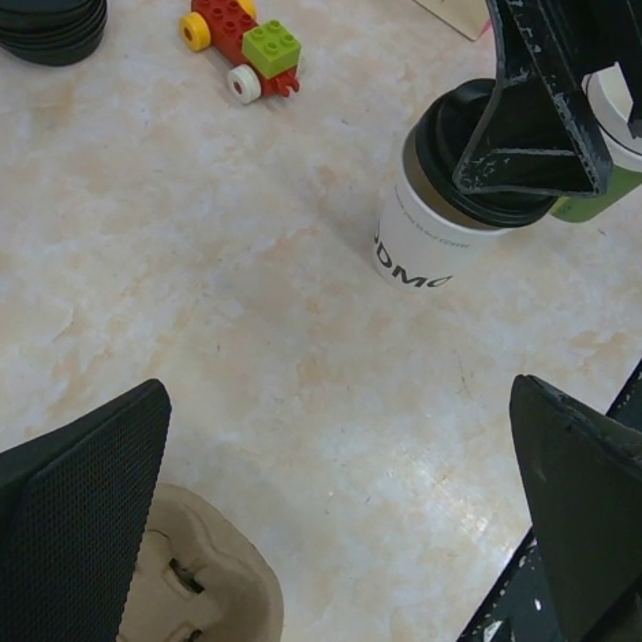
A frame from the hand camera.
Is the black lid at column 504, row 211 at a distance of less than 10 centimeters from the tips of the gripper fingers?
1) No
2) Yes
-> 1
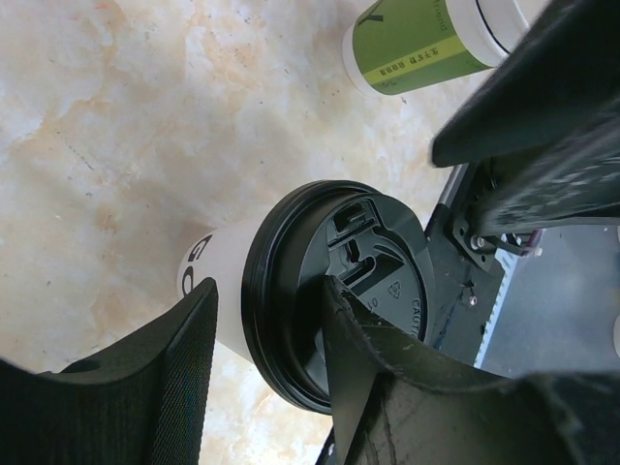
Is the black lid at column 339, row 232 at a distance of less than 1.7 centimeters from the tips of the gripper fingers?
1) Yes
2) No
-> 2
